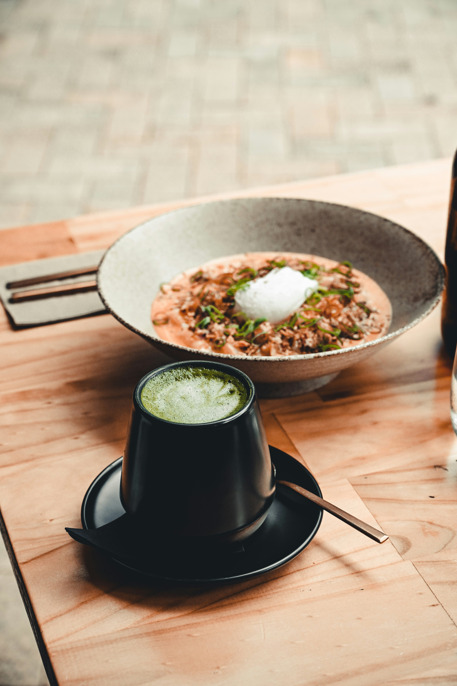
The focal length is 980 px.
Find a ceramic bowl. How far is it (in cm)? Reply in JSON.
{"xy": [271, 233], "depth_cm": 86.7}
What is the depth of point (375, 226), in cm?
82.4
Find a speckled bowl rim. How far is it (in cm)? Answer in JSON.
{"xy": [278, 357], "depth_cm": 63.0}
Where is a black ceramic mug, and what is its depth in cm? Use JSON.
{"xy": [198, 469], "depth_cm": 52.1}
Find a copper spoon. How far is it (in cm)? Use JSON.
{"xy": [339, 512], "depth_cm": 56.6}
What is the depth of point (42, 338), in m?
0.804
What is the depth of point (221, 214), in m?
0.864
